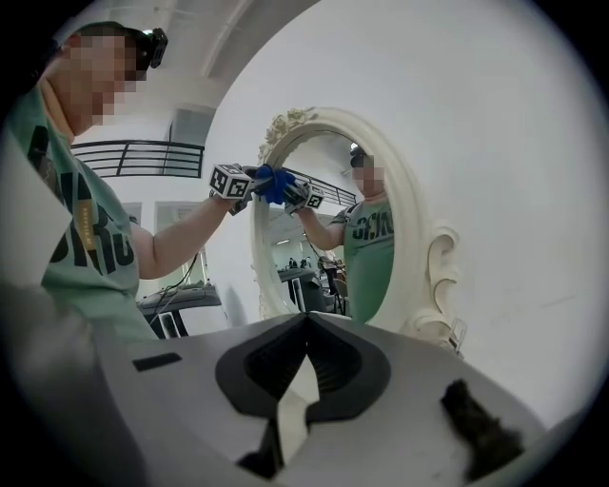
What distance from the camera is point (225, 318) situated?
0.756m

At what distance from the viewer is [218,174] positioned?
0.295 metres

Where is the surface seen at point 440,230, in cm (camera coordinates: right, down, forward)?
(17.7, -1.6, 15.1)

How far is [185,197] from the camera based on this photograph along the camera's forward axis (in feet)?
6.370

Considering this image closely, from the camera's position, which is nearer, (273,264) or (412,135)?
(412,135)

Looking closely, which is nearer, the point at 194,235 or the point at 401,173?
the point at 401,173

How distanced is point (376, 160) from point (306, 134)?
25.2 centimetres

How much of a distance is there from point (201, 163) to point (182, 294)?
2861 millimetres

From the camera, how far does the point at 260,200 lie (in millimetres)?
518

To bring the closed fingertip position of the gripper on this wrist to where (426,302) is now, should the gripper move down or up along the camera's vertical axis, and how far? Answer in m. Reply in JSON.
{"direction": "down", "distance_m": 0.039}

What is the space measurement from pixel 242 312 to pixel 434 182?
1.108 meters

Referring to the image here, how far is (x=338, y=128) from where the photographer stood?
0.813 ft

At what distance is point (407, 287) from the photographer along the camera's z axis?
0.185m

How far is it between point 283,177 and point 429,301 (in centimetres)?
48.9

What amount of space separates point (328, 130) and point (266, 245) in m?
0.430

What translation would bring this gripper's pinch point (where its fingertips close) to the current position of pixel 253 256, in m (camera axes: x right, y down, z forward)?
(-0.203, 0.001, 0.428)

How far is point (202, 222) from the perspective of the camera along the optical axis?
315 millimetres

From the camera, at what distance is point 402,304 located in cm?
19.2

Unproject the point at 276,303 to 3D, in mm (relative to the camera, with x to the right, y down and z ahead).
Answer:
(-110, 216, 474)

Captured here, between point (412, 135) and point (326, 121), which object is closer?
point (412, 135)

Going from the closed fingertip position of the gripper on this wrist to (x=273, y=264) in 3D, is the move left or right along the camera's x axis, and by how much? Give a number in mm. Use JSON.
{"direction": "left", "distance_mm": 125}

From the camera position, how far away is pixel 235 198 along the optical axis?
34.3 cm

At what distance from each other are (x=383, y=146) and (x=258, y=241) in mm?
484

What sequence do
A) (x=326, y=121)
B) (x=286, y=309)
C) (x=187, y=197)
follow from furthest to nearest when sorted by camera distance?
(x=187, y=197) → (x=286, y=309) → (x=326, y=121)

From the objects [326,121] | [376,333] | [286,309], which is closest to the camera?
[376,333]

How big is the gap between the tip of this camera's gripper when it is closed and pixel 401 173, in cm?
22.5

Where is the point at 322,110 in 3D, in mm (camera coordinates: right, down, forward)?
(33, -304, 261)
